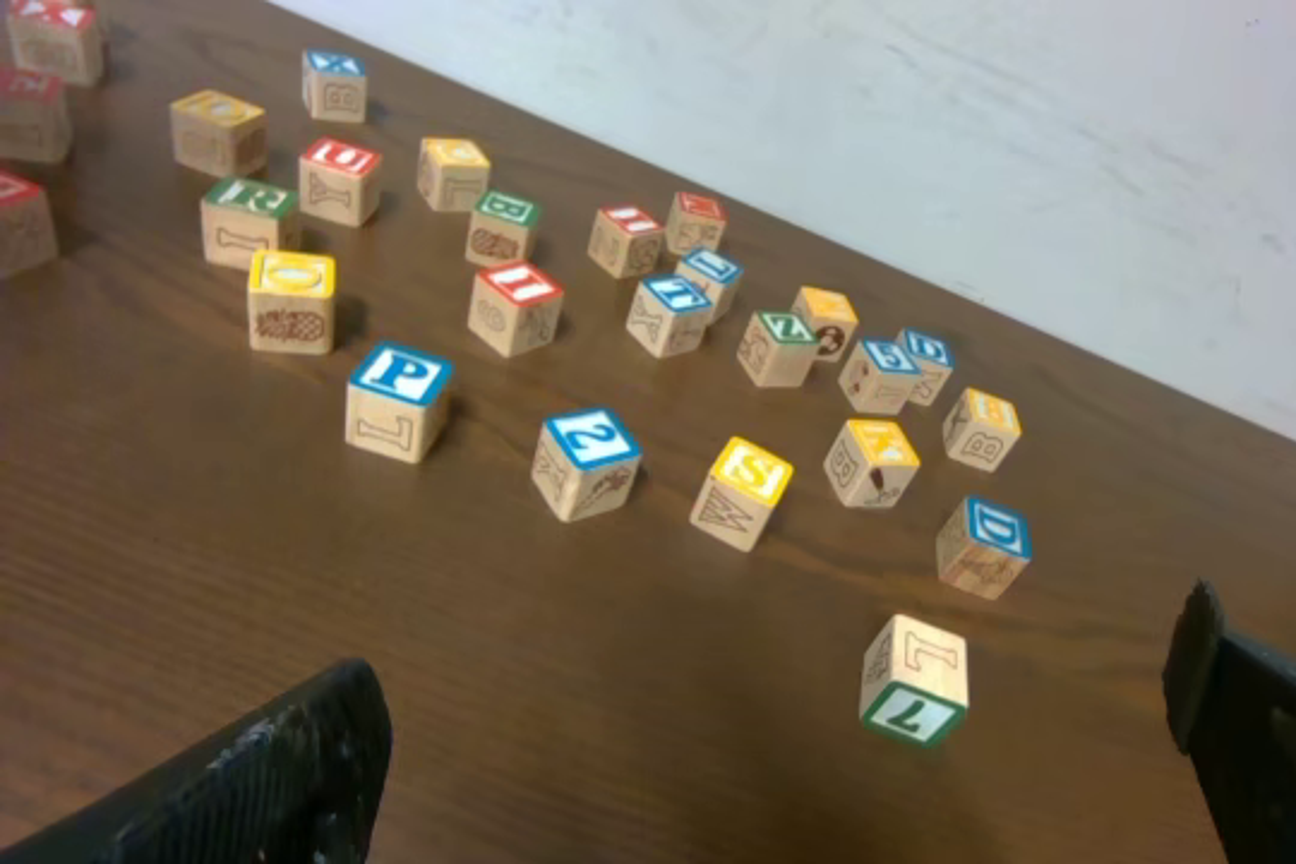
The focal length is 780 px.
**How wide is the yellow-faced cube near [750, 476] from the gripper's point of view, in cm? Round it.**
3 centimeters

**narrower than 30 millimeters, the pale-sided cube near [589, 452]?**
no

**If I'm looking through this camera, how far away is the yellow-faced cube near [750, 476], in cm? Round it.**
32 centimeters

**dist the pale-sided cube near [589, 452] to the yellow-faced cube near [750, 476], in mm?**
66 millimeters

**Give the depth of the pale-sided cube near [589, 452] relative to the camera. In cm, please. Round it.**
30 centimeters

